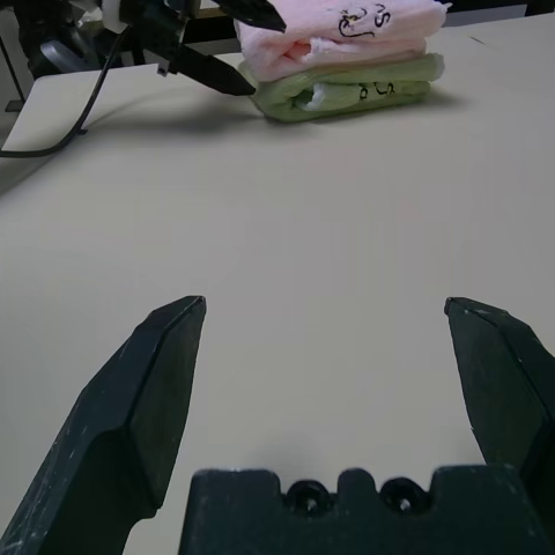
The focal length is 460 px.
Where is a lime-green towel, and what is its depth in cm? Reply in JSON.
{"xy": [322, 91], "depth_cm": 41.8}
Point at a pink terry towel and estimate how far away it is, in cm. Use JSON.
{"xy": [330, 31], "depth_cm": 39.2}
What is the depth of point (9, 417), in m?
0.179
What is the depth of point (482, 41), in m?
0.681
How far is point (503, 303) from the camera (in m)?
0.225
